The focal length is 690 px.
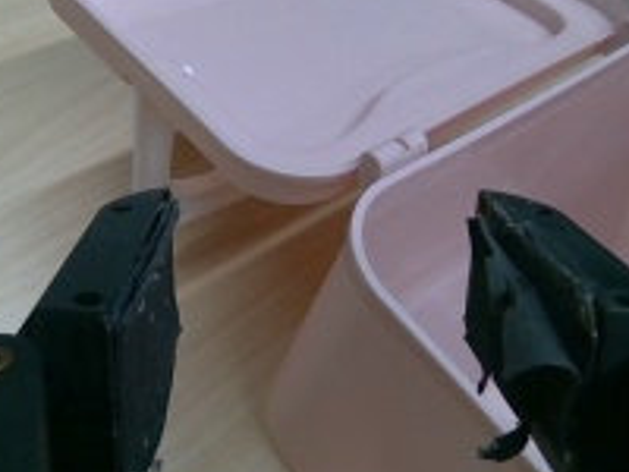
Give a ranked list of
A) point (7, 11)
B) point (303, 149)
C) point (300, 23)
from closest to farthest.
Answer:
point (303, 149)
point (300, 23)
point (7, 11)

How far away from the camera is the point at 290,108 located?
0.795ft

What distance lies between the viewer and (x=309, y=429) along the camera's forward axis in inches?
9.34

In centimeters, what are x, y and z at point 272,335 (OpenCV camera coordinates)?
(-1.9, 4.2, 29.4)

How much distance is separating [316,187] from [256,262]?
11.5 centimetres

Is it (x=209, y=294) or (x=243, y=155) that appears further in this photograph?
(x=209, y=294)

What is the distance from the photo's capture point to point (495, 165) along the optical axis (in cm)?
24.4

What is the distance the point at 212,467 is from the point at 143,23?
0.171m

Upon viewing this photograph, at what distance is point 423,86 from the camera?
25.1 centimetres

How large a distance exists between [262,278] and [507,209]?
21.6 cm

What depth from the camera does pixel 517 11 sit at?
31.8cm

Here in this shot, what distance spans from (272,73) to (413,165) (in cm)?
8.0

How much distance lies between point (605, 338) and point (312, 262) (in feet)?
0.813

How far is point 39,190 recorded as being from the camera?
0.987 ft

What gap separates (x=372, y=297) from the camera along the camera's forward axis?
0.570 feet

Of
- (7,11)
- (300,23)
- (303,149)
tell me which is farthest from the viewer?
(7,11)

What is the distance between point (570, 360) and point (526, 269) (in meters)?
0.015

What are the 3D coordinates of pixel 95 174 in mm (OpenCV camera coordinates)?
(-103, -29, 315)

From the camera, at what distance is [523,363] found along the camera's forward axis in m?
0.084

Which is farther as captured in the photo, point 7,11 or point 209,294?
point 7,11

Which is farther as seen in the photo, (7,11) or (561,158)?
(7,11)

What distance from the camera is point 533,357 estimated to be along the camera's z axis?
0.271 feet

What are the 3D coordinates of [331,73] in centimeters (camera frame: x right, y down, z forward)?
(0.6, -6.3, 26.3)
